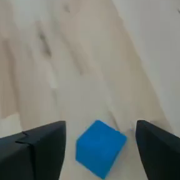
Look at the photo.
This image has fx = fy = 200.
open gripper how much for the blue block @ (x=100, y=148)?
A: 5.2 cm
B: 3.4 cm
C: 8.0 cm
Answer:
B
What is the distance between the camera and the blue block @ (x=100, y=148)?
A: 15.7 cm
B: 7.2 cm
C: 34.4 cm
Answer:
A
